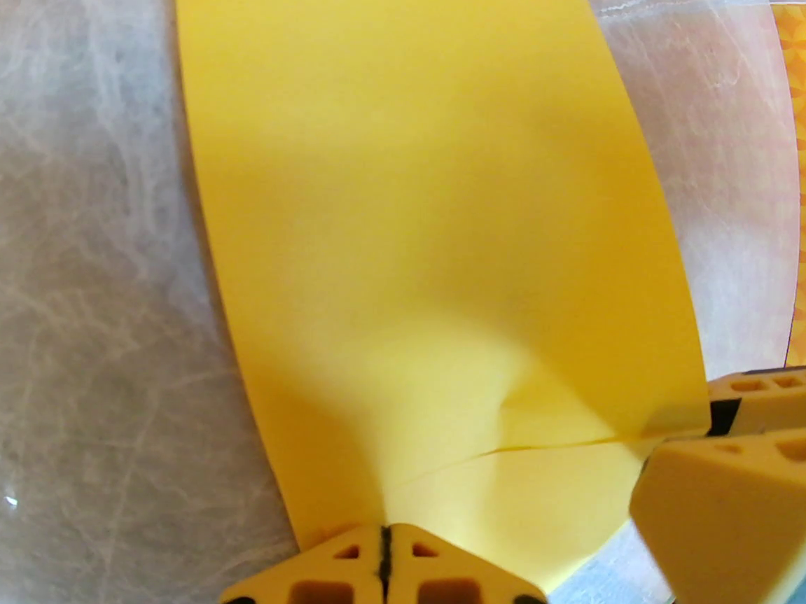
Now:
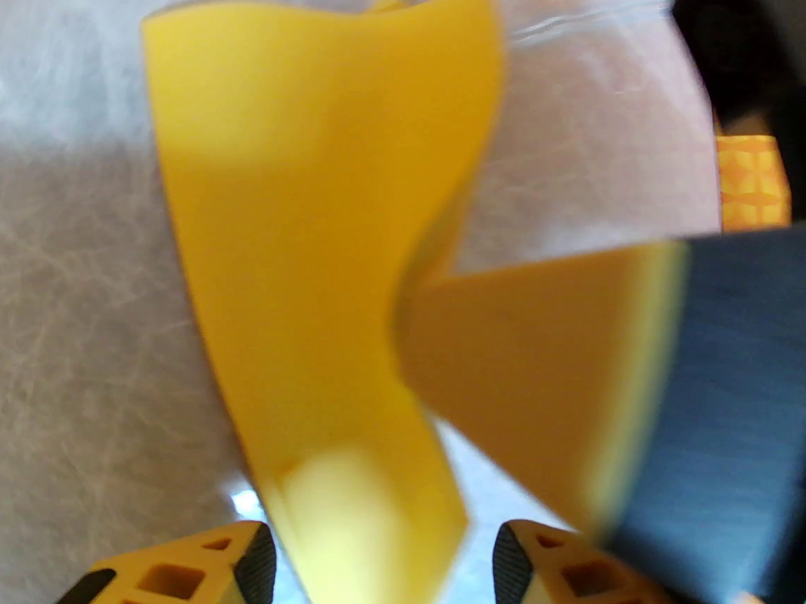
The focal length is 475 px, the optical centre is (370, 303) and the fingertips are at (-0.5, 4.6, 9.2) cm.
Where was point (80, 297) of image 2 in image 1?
[71, 347]
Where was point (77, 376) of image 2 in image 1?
[73, 437]
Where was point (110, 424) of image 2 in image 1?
[116, 489]
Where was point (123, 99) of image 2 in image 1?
[116, 91]
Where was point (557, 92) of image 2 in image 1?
[658, 82]
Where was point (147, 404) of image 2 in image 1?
[159, 468]
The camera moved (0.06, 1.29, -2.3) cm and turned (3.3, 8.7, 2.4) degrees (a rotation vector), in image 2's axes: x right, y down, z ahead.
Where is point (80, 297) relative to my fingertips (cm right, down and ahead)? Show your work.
Match in image 1: (71, 347)
Lens distortion: small
Without the rotation = (71, 347) rotated by (-3.3, -8.7, -2.4) degrees = (-41, 398)
Disparity in x = -41 − 80 = -121 px
Pixels from centre = -41 − 370 = -411 px
Depth = (focal length × move right − pixels from centre × move ahead) / disparity = (475 × 0.06 − (-411) × (-2.3)) / (-121) = (28.5 − 945.3) / (-121) = -916.8 / (-121) = 7.6 cm
Right of the camera ≈ -5.4 cm
Down from the camera ≈ -0.1 cm
Offset = (right, down, depth) − fingertips = (-5.4, -0.1, 7.6) − (-0.5, 4.6, 9.2) = (-4.9, -4.7, -1.6) cm
If I closed now, would that point be between the fingertips? no
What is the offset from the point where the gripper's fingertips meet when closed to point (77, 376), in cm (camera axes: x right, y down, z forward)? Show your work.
Match in image 1: (73, 437)
Lens distortion: too large to triangulate
Depth by eye ≈ 7.4 cm
Right of the camera ≈ -5.5 cm
Down from the camera ≈ 1.4 cm
Offset = (right, down, depth) − fingertips = (-5.5, 1.4, 7.4) − (-0.5, 4.6, 9.2) = (-5.0, -3.2, -1.8) cm
If I closed now, would that point be between the fingertips? no
